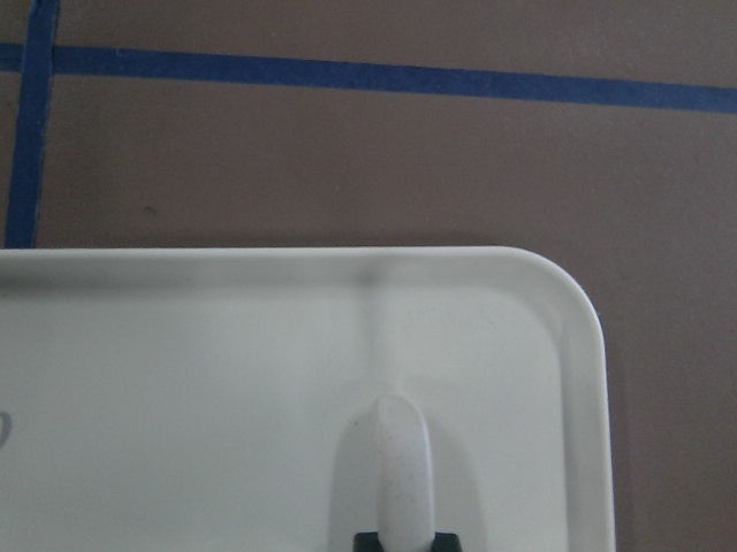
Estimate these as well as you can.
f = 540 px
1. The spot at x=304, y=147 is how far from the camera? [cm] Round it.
18 cm.
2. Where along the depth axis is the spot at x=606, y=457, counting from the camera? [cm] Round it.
18 cm.
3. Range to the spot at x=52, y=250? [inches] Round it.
7 in.
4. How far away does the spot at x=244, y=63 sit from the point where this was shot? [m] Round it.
0.18 m.
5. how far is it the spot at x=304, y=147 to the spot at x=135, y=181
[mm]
57 mm.
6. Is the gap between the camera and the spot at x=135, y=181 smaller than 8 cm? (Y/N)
N.
